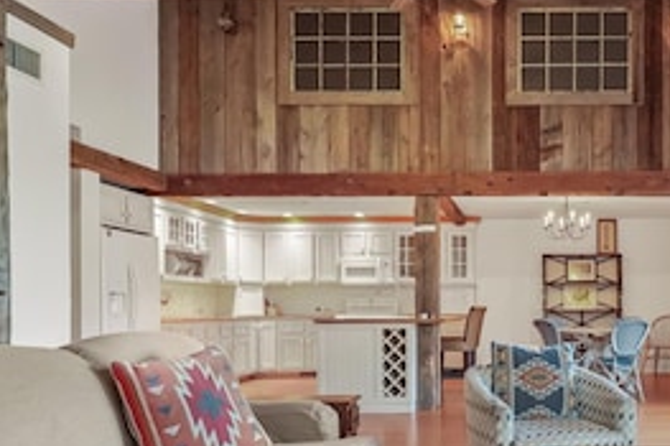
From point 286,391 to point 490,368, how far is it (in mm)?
4823

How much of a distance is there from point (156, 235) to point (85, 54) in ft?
6.33

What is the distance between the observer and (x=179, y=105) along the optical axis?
7.40 m

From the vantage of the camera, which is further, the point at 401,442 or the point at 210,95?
the point at 210,95

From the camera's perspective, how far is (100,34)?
643 centimetres

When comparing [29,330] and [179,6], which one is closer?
[29,330]

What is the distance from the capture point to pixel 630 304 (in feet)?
31.0

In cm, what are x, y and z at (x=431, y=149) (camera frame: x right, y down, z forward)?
(94, -68, 678)

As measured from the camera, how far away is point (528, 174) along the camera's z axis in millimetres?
6459

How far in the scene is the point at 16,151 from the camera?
12.9 feet

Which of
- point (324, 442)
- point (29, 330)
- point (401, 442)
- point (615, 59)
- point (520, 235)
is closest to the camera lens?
point (324, 442)

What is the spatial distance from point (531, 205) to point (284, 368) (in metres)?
3.93

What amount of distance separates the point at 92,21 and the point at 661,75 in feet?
15.4

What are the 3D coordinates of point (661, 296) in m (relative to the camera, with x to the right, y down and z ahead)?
(4.62, 1.02, 9.34)

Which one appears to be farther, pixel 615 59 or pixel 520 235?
pixel 520 235

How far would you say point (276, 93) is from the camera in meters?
7.21

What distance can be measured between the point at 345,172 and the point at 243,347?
11.5ft

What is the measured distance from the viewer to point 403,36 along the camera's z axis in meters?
6.97

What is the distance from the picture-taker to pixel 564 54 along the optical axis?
656 centimetres

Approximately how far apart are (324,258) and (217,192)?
10.3 feet

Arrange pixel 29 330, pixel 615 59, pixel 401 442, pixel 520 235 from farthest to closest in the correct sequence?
1. pixel 520 235
2. pixel 615 59
3. pixel 401 442
4. pixel 29 330

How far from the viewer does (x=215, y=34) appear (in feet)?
24.2

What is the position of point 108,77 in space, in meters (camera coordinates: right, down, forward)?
(-1.67, -1.10, 6.52)
